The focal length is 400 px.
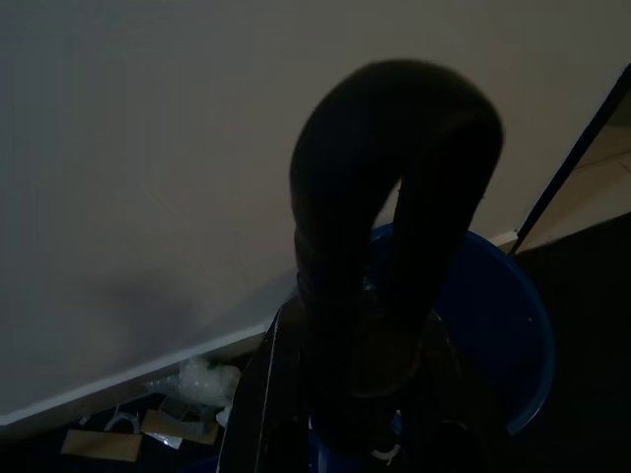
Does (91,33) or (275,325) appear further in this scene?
(91,33)

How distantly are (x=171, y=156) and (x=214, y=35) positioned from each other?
0.392ft

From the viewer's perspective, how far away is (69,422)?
0.676 m

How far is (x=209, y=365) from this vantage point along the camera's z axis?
26.80 inches

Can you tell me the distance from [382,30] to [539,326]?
14.83 inches

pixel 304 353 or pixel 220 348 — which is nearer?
pixel 304 353

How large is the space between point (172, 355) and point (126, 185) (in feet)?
1.236

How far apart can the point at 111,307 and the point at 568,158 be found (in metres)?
0.720

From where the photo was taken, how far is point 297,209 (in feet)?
0.207

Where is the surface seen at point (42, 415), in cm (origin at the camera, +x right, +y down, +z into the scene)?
(-43.9, 29.7, 64.2)

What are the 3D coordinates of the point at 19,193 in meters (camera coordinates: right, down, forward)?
(-0.262, -0.033, 0.352)

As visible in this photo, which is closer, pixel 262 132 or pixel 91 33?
pixel 91 33

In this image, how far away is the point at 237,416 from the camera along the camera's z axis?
0.065m

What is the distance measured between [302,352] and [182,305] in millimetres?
530

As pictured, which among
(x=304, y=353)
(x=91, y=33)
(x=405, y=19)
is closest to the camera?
(x=304, y=353)

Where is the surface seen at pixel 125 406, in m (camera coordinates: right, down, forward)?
(-0.329, 0.304, 0.690)

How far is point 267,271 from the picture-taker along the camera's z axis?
565 mm

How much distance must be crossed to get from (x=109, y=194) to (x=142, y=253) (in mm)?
95

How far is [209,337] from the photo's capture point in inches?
25.85

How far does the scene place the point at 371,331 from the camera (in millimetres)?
71

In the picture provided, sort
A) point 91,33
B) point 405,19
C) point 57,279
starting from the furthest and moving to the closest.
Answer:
point 57,279
point 405,19
point 91,33

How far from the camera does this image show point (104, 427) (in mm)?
675

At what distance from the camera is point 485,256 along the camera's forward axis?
531 millimetres
